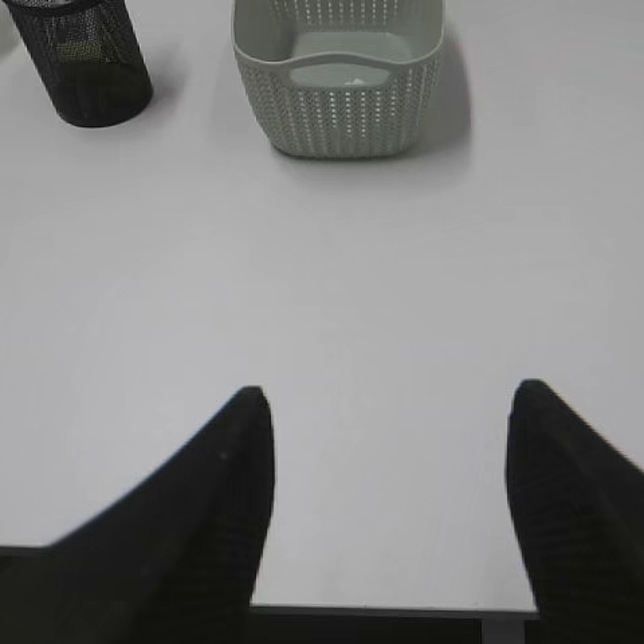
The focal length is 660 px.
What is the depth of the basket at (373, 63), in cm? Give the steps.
Actual size ~ 13.1 cm
Opposite edges: (242, 79), (438, 79)
Size in the image = 438 - 242 = 196 px
Depth = focal length * actual size / size in the image = 660 * 13.1 / 196 = 44.1 cm
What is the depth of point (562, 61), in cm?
56.6
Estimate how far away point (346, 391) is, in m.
0.37
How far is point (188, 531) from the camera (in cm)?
7.5
